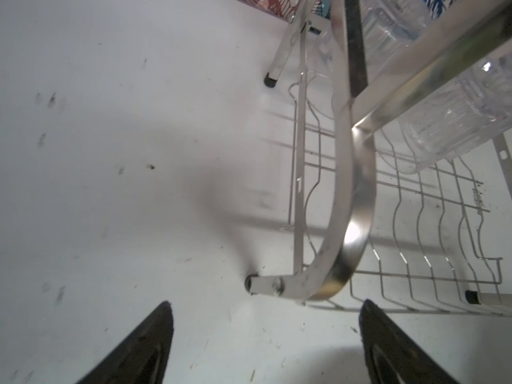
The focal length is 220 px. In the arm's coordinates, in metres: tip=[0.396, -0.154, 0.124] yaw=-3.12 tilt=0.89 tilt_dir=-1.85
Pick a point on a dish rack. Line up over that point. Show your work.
Dish rack: pixel (420, 221)
Spot straight below the gripper: (218, 293)
Gap right in the picture: about 0.271 m
Gap up in the picture: about 0.077 m
Picture right, in the arm's axes = (cos(yaw), sin(yaw)) = (cos(-3.12), sin(-3.12)) = (-1.000, -0.022)
Picture up, in the arm's axes = (-sin(yaw), cos(yaw)) = (0.022, -1.000)
Move = gap right * picture right + gap up * picture up = 0.271 * (-1.000, -0.022) + 0.077 * (0.022, -1.000) = (-0.269, -0.083) m
New position = tip + move = (0.396, -0.154) + (-0.269, -0.083) = (0.127, -0.237) m
Length of the move = sqrt((-0.269)^2 + (-0.083)^2) = 0.282 m
Lined up before moving (within 0.02 m)? 0.282 >= 0.02, so no
